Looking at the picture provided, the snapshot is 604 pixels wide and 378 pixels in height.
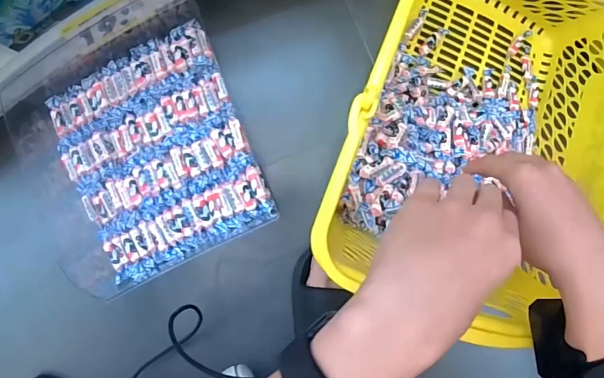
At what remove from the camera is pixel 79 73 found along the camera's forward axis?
497mm

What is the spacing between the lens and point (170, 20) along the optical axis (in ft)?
1.66

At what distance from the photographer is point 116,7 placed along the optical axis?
16.15 inches

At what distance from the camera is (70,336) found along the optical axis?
0.52 m

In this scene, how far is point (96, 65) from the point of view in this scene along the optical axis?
0.50 meters

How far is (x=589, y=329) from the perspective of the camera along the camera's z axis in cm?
24.0

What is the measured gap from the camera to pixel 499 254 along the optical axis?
23.0 centimetres
